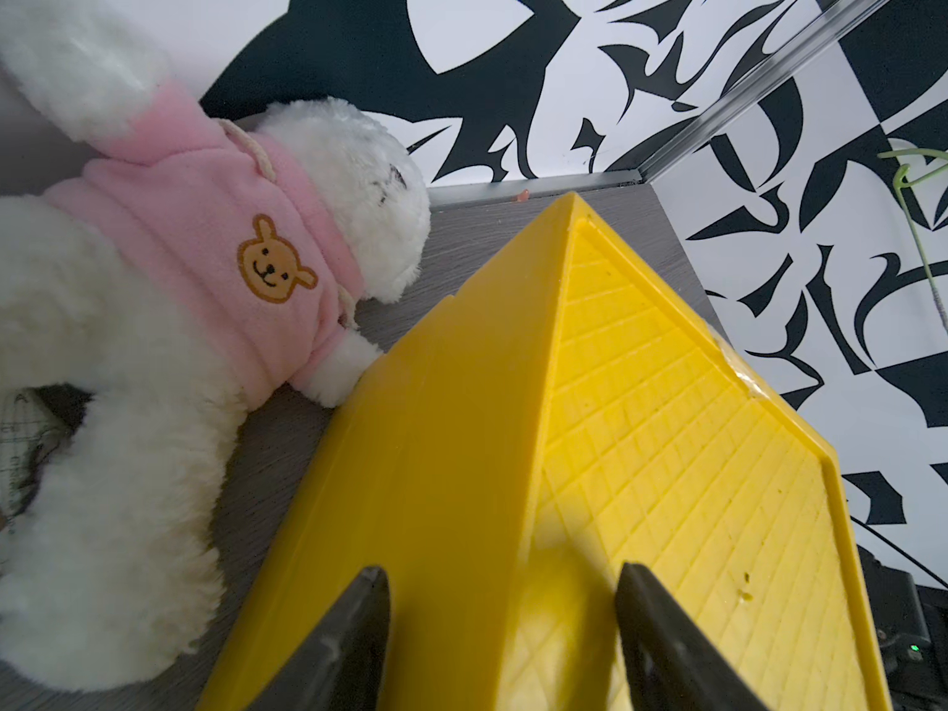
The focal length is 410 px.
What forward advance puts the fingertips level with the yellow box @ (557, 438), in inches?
0.8in
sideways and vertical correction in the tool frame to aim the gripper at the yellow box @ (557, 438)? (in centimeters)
Right by 1.5cm / up by 2.4cm
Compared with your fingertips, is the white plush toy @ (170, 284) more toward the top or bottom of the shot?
Top
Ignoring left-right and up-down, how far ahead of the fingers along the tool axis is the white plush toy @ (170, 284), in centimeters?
10.6cm
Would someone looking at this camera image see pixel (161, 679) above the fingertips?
No
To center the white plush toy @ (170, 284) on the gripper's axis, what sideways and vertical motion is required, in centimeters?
Left by 13.7cm / up by 3.5cm
